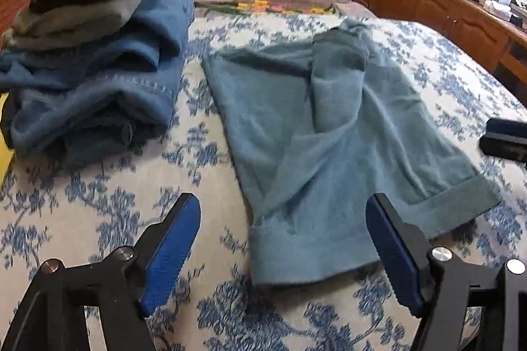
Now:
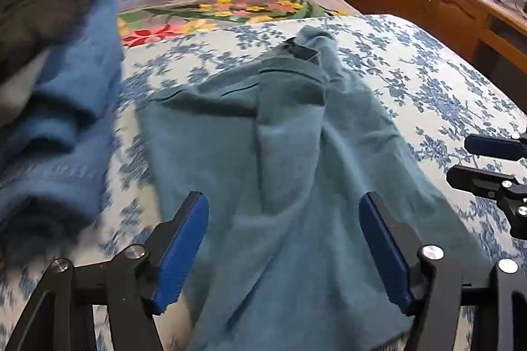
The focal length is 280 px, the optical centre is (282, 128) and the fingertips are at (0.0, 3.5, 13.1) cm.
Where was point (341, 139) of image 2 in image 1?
[377, 98]
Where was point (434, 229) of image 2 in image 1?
[452, 167]
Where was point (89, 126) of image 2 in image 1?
[170, 58]
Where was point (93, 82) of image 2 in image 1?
[181, 23]
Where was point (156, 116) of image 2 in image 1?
[222, 67]
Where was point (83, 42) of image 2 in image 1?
out of view
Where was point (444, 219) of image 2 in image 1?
[460, 161]
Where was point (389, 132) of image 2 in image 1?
[415, 98]
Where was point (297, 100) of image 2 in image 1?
[344, 63]
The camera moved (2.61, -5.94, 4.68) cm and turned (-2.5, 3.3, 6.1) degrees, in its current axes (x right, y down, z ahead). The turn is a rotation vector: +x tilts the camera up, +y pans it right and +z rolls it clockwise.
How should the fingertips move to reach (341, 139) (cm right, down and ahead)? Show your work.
In image 1: (377, 98)
Lens distortion: small
With the camera's turn undone = (377, 98) rotated by (2.5, -3.3, -6.1) degrees = (356, 77)
Parallax in y = 77 − 139 = -62 px
Pixels from centre = 77 − 128 = -51 px
Depth = (focal length × move down − pixels from centre × move ahead) ÷ parallax = (280 × (-5.94) − (-51) × 4.68) ÷ (-62) = (-1663.2 − (-238.68)) ÷ (-62) = -1424.52 ÷ (-62) = 23.0 cm
Right of the camera = (x − centre x) × depth ÷ focal length = (341 − 282) × 23.0 ÷ 280 = 4.8 cm
Down from the camera = (y − centre y) × depth ÷ focal length = (139 − 128) × 23.0 ÷ 280 = 0.9 cm
From the fingertips = (right, down, depth) − fingertips = (4.8, 0.9, 23.0) − (0.0, 3.5, 13.1) = (4.8, -2.6, 9.9) cm
If I closed now, would that point be between the fingertips? no
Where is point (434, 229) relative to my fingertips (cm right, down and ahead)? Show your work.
In image 1: (452, 167)
Lens distortion: too large to triangulate
Depth ≈ 15.9 cm
Right of the camera ≈ 10.2 cm
Down from the camera ≈ 6.8 cm
From the fingertips = (right, down, depth) − fingertips = (10.2, 6.8, 15.9) − (0.0, 3.5, 13.1) = (10.2, 3.3, 2.8) cm
If I closed now, would that point be between the fingertips? no
